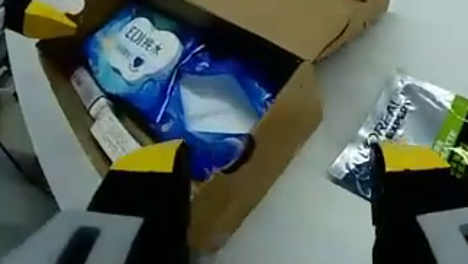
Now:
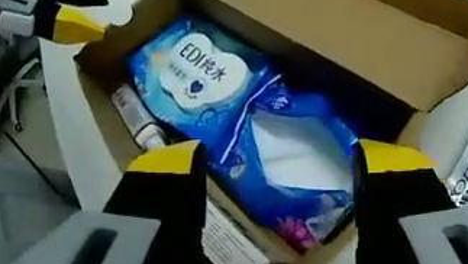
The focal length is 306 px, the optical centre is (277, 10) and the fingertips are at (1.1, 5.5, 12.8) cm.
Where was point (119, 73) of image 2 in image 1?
[76, 57]
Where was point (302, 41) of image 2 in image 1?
[222, 15]
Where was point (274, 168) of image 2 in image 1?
[197, 123]
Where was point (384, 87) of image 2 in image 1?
[282, 45]
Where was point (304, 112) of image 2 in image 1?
[219, 71]
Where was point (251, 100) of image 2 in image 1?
[179, 66]
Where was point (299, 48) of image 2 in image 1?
[219, 21]
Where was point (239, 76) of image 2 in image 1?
[173, 49]
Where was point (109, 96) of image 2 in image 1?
[67, 78]
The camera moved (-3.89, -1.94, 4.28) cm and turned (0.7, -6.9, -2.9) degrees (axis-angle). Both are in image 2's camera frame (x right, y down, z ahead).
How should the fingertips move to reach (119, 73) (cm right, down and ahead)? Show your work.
In image 1: (76, 57)
Lens distortion: large, but it mostly cancels out here
With the camera's turn undone = (76, 57) rotated by (-0.7, 6.9, 2.9) degrees = (123, 49)
Disparity in y = 49 − 73 = -24 px
Pixels from centre = 49 − 10 = 39 px
Depth = (focal length × move down − pixels from centre × move ahead) / disparity = (306 × (-1.94) − 39 × 4.28) / (-24) = (-593.64 − 166.92) / (-24) = -760.56 / (-24) = 31.7 cm
Right of the camera ≈ -18.4 cm
Down from the camera ≈ 7.3 cm
From the fingertips = (right, down, depth) − fingertips = (-18.4, 7.3, 31.7) − (1.1, 5.5, 12.8) = (-19.5, 1.8, 18.9) cm
Between the fingers? no
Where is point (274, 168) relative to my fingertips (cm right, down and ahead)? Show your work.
In image 1: (197, 123)
Lens distortion: too large to triangulate
Depth by eye ≈ 19.5 cm
Right of the camera ≈ -0.2 cm
Down from the camera ≈ 11.2 cm
From the fingertips = (right, down, depth) − fingertips = (-0.2, 11.2, 19.5) − (1.1, 5.5, 12.8) = (-1.3, 5.7, 6.7) cm
Between the fingers? no
